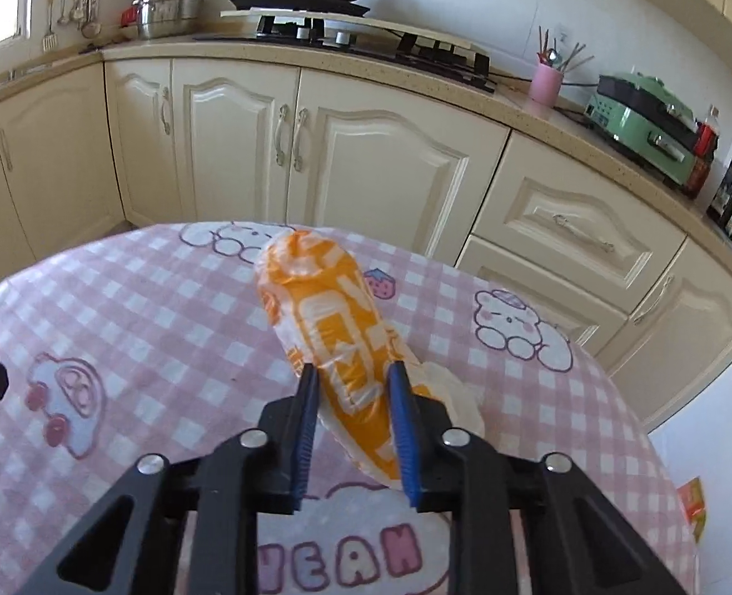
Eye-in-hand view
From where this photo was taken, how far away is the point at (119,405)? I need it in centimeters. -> ~12.5 cm.
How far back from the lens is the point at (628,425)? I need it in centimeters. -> ~16.7 cm.
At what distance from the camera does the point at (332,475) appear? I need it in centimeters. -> ~13.1 cm.
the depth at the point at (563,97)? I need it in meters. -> ~0.770 m.
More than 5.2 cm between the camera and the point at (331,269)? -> Yes.
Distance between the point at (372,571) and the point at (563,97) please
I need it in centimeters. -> ~113.5 cm.
